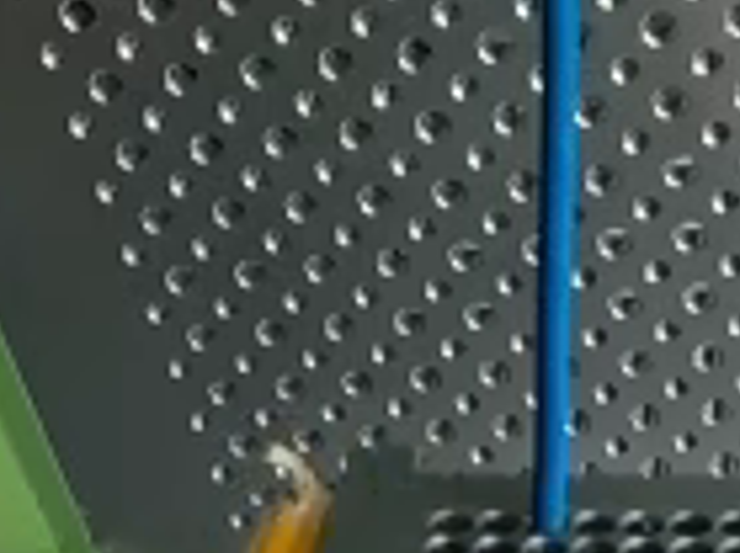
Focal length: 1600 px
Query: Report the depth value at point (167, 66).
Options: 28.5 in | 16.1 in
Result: 16.1 in
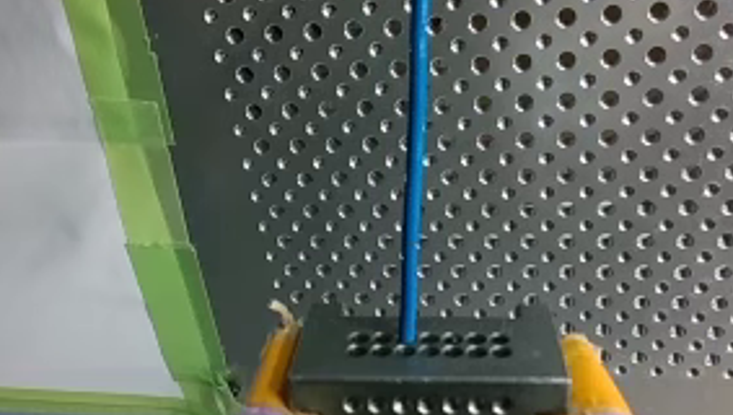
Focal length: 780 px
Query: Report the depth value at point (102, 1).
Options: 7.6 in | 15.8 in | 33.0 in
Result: 15.8 in
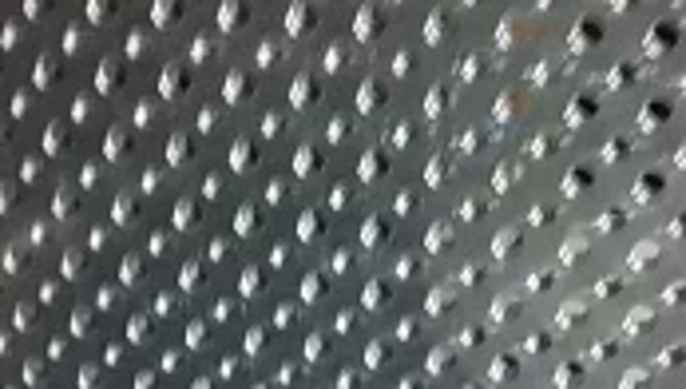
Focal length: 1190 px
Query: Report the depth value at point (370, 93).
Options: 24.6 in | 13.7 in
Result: 13.7 in
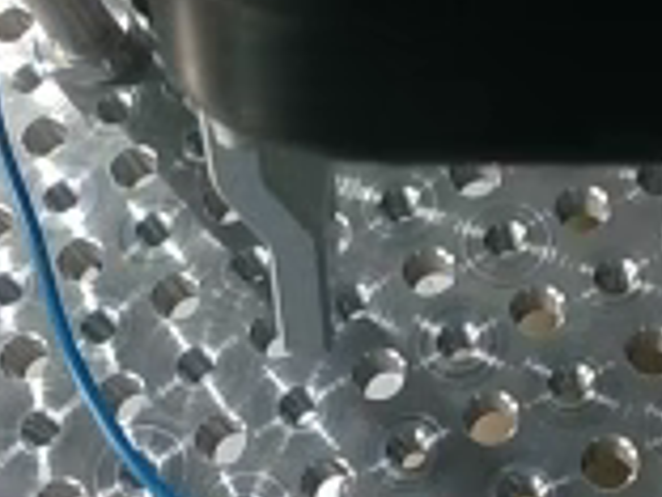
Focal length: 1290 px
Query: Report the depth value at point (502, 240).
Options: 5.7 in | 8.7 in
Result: 8.7 in
